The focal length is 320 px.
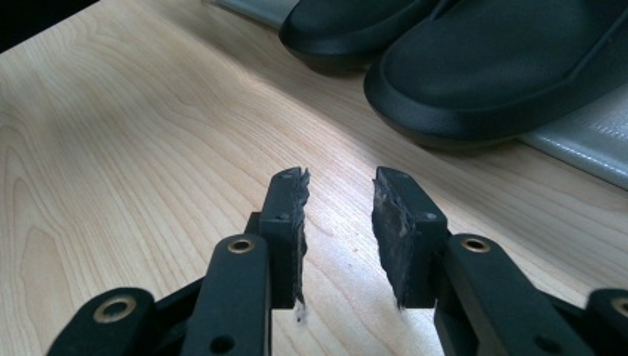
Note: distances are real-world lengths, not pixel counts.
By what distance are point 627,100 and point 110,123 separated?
0.33 metres

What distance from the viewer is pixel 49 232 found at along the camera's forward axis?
0.20 m

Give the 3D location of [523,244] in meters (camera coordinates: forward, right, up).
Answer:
(0.136, 0.089, -0.028)

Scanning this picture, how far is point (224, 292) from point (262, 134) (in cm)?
15.9

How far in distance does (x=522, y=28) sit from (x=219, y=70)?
0.21 m

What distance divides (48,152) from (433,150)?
0.923ft

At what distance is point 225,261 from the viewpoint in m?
0.07

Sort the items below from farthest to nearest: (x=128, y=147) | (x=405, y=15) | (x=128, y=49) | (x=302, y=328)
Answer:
1. (x=128, y=49)
2. (x=128, y=147)
3. (x=405, y=15)
4. (x=302, y=328)

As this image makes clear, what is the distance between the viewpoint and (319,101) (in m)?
0.21

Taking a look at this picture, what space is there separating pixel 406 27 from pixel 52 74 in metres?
0.35

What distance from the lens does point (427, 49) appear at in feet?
0.55

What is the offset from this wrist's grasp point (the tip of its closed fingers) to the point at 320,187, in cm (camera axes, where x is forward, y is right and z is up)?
(6.2, -0.5, 0.1)

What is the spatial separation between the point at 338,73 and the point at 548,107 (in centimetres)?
13.1

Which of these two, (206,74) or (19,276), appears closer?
(19,276)

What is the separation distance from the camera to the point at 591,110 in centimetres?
16.4

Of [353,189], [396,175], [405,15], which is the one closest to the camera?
[396,175]

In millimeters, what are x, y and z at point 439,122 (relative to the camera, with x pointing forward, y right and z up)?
(140, 55, 24)

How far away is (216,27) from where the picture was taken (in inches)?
12.11

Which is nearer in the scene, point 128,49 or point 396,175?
point 396,175

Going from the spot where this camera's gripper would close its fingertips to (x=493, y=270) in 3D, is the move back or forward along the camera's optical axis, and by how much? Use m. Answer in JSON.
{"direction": "back", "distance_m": 0.050}

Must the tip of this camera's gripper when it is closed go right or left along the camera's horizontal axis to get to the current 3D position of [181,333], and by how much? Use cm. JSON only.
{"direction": "left", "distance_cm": 3.4}

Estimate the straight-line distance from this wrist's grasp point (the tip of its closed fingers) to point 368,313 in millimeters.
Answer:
55

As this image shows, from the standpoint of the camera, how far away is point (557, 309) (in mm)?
63

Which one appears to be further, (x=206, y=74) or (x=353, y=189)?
(x=206, y=74)

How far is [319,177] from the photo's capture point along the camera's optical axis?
179mm

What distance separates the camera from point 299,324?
0.14m

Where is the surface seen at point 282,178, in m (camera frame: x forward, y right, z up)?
(0.094, -0.009, 0.000)
